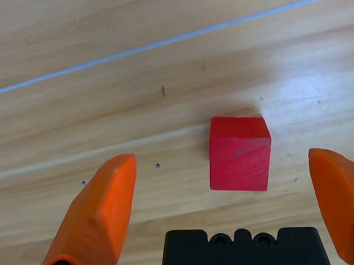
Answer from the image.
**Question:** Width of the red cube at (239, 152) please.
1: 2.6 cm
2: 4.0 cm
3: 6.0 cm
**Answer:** 2

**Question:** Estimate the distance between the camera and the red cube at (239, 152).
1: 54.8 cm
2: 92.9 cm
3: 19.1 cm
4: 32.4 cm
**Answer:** 3

